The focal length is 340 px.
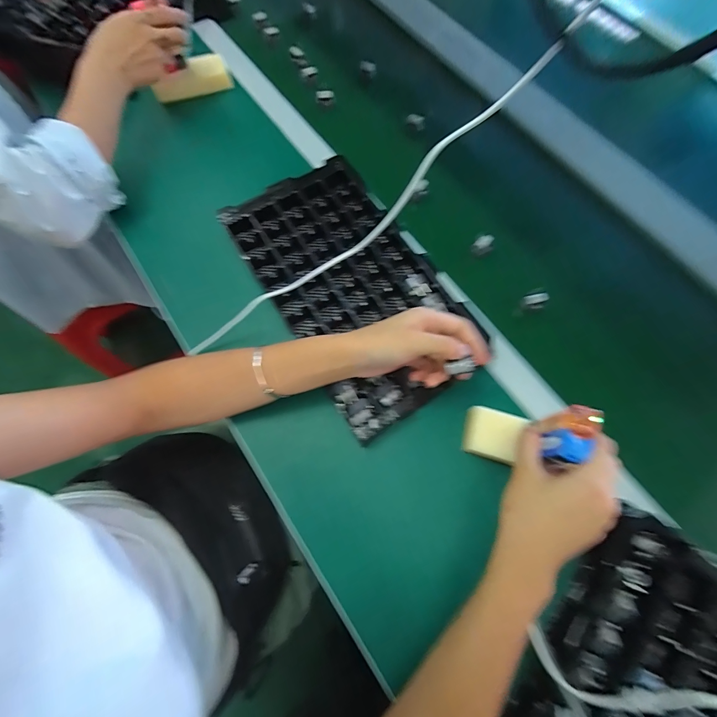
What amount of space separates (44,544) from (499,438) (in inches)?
15.23

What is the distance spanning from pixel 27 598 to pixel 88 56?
603mm

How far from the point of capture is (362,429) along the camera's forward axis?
1.233ft

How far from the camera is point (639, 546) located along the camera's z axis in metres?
0.347

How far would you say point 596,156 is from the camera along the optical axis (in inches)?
20.87

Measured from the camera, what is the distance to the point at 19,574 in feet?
0.666

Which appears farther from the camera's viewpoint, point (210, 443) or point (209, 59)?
point (209, 59)

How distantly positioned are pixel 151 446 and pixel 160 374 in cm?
16.3

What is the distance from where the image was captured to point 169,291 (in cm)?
64.3

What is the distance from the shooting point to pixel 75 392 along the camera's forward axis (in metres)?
0.310

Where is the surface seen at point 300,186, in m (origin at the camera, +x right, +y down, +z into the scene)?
(-0.081, -0.242, 0.487)

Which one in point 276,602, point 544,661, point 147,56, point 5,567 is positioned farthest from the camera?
point 147,56

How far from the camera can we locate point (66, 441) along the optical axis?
30.8 cm

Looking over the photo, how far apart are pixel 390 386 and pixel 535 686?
306 mm

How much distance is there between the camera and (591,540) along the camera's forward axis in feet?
0.978

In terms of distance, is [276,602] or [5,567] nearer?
[5,567]

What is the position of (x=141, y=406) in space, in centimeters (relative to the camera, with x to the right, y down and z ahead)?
(-21.7, 4.8, 34.6)

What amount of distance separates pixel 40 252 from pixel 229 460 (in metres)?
0.496

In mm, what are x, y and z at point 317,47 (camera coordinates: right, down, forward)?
(-86, -650, 721)

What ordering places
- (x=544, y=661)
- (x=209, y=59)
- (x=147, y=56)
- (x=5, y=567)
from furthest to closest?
(x=209, y=59) → (x=147, y=56) → (x=544, y=661) → (x=5, y=567)

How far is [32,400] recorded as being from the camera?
28.2 cm

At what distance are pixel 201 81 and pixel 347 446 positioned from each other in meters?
0.620

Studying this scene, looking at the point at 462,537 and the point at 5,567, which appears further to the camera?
the point at 462,537
